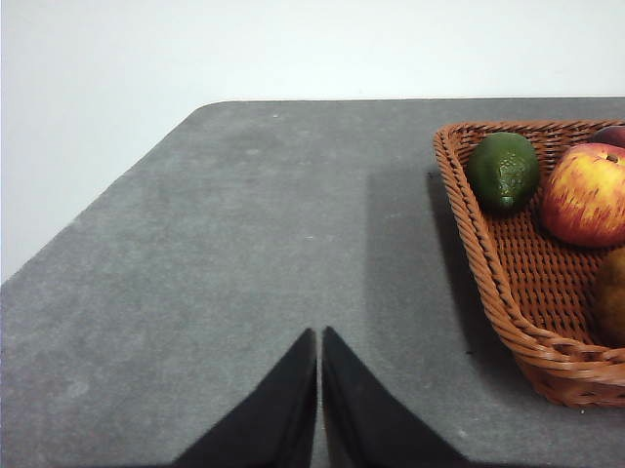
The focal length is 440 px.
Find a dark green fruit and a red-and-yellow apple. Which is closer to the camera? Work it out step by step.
Dark green fruit: at (502, 170), depth ≈ 34.8 cm
Red-and-yellow apple: at (585, 192), depth ≈ 29.7 cm
Comparison: 29.7 < 34.8
Closer: red-and-yellow apple
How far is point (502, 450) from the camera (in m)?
0.214
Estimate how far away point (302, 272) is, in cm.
33.6
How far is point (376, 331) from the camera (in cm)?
28.2
